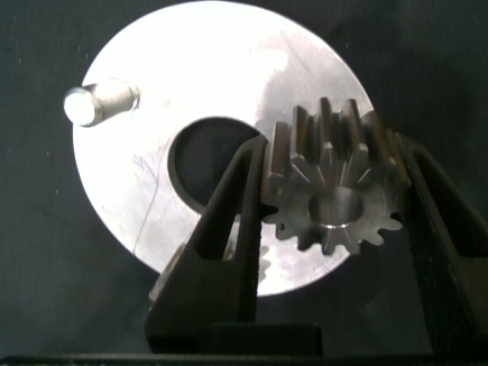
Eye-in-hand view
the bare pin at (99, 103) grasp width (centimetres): 1.4
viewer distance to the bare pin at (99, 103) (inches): 5.0
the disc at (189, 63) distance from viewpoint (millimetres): 144
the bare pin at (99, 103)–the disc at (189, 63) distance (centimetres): 3.7
